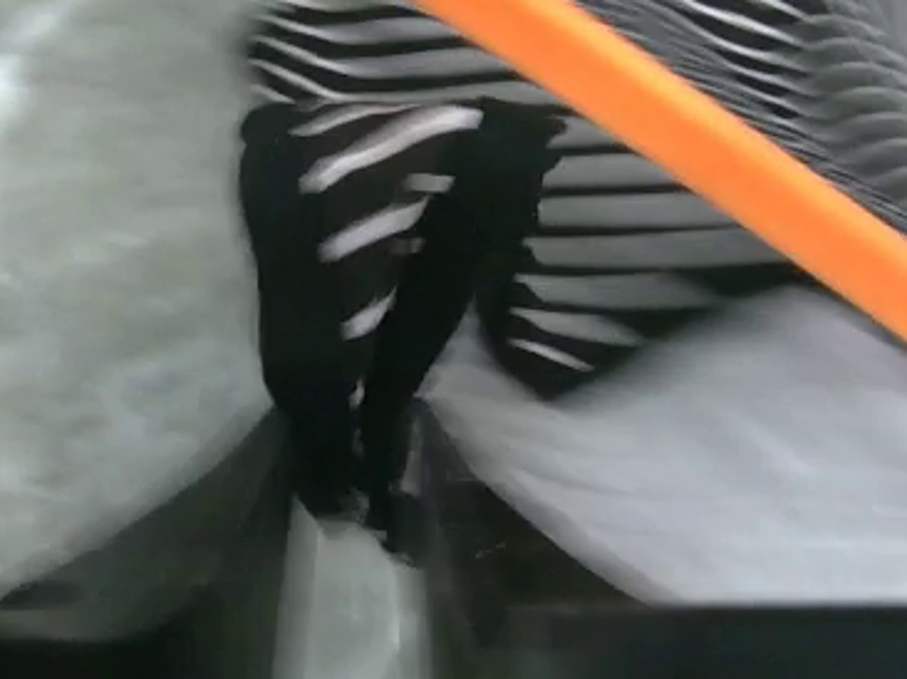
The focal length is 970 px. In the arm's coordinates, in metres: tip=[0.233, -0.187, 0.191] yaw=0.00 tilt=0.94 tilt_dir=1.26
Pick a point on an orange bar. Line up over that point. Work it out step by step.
Orange bar: at (707, 132)
Spot straight below the gripper: (166, 350)
Error right in the picture ≈ 0.030 m
Error up in the picture ≈ 0.039 m
Picture right, in the arm's axes = (cos(yaw), sin(yaw)) = (cos(0.00), sin(0.00)) = (1.000, 0.000)
Picture up, in the arm's axes = (-sin(yaw), cos(yaw)) = (0.000, 1.000)
Move = error right * picture right + error up * picture up = 0.030 * (1.000, 0.000) + 0.039 * (0.000, 1.000) = (0.030, 0.039) m
New position = tip + move = (0.233, -0.187) + (0.030, 0.039) = (0.263, -0.148) m
Distance to move = sqrt(0.030^2 + 0.039^2) = 0.049 m
Lined up before moving (within 0.02 m)? 0.049 >= 0.02, so no
